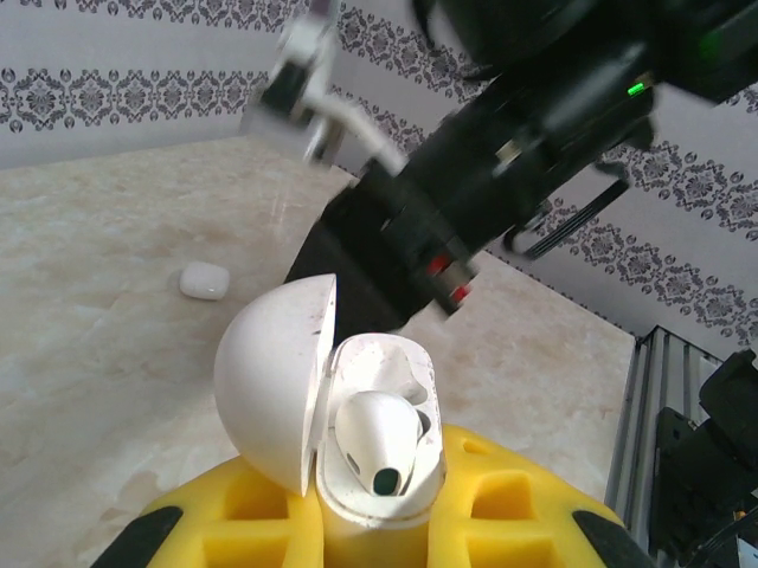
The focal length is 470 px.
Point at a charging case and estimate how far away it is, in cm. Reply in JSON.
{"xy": [282, 383], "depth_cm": 6.5}
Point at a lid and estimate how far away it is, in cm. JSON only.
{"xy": [275, 348], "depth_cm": 6.9}
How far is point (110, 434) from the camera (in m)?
0.320
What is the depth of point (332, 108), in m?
0.199
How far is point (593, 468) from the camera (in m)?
0.435
